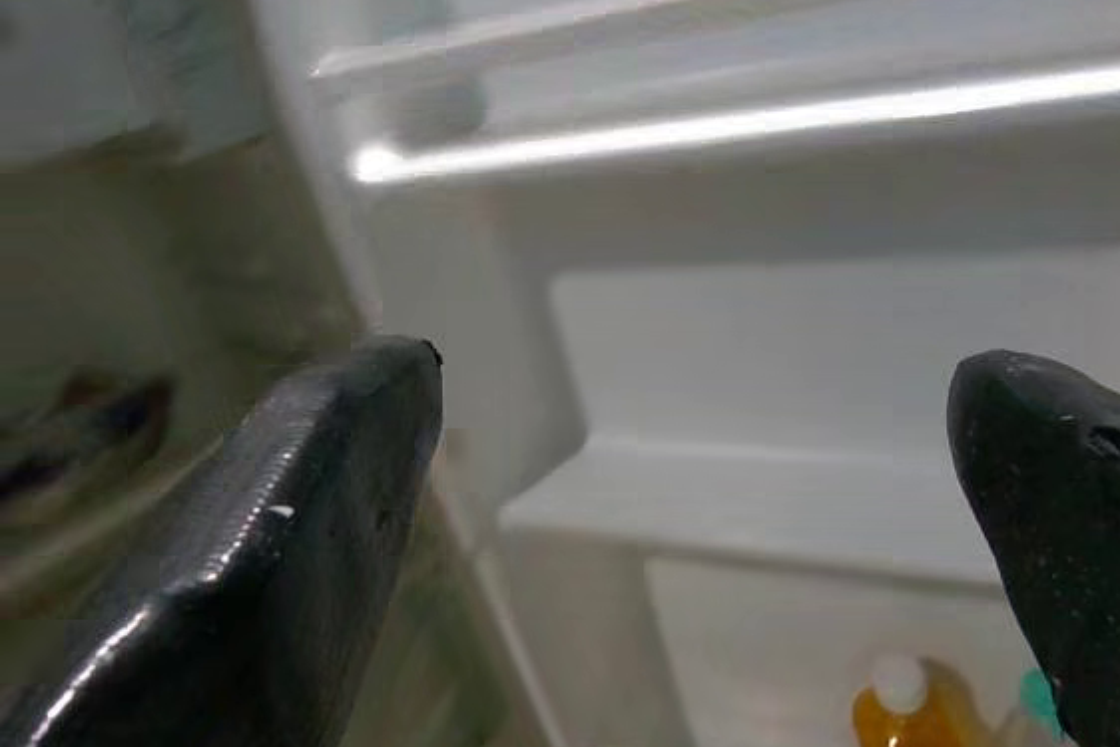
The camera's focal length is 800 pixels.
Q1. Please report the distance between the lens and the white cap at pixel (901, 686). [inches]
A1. 18.2 inches

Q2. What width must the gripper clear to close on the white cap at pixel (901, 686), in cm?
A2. 3.3 centimetres

